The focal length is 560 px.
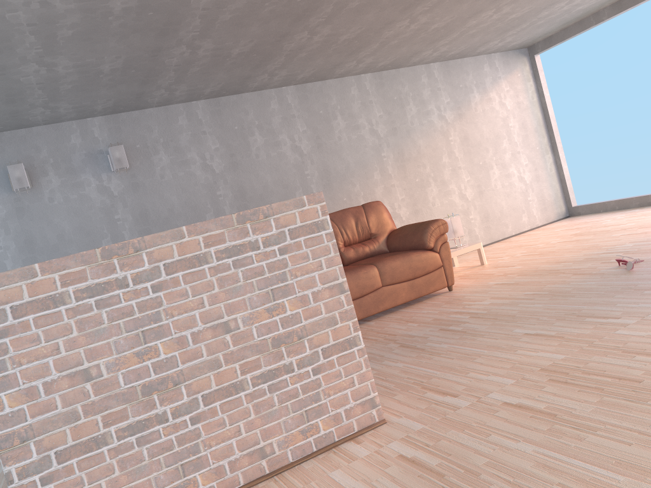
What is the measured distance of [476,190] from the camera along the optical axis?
292 inches

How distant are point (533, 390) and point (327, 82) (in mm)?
4972

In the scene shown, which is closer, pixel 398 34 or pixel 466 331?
pixel 466 331

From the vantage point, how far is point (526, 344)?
3.03 m

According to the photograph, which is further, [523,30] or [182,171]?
[523,30]

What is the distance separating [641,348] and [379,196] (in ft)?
14.6

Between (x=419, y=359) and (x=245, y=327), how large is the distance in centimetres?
137

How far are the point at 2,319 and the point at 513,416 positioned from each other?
6.23 feet

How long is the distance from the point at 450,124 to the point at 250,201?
2917 mm

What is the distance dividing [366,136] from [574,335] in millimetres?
4275

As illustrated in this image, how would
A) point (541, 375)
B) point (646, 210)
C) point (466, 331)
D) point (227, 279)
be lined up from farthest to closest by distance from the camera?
point (646, 210), point (466, 331), point (541, 375), point (227, 279)

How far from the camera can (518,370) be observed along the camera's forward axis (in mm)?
2681

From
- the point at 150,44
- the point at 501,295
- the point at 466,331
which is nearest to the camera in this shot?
the point at 466,331

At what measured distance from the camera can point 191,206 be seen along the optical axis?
584cm

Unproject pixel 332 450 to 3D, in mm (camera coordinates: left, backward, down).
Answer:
(-30, -2347, 861)

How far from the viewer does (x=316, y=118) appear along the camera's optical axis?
651 cm

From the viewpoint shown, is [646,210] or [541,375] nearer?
[541,375]

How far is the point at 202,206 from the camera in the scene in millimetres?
5891

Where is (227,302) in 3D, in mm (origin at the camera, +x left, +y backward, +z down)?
(386, -2230, 230)

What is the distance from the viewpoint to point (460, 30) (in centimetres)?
603

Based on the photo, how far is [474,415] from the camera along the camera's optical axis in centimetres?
231

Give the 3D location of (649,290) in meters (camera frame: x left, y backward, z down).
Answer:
(-1.95, -3.39, 0.28)

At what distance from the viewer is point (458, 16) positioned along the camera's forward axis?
18.0 ft
